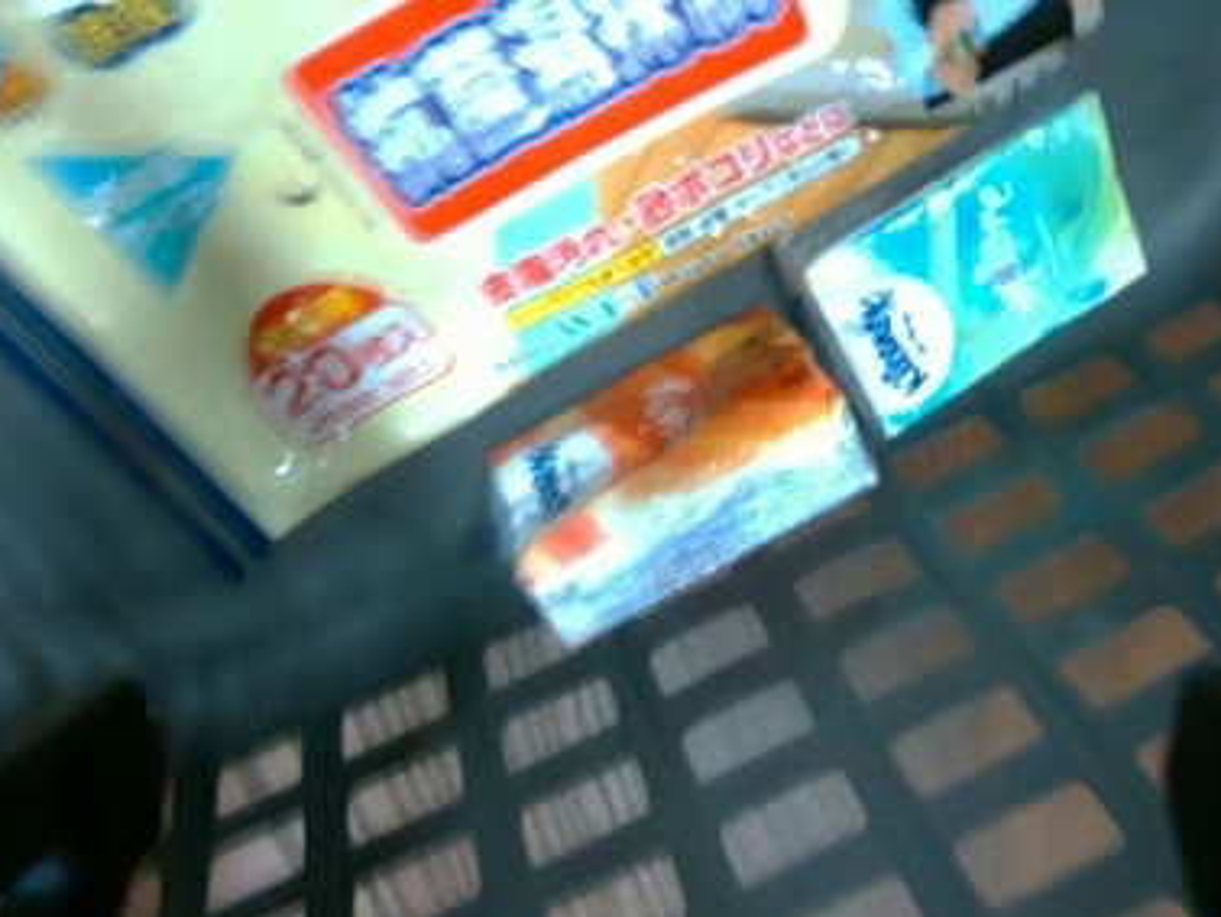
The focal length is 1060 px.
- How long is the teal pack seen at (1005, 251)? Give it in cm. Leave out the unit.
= 7.1
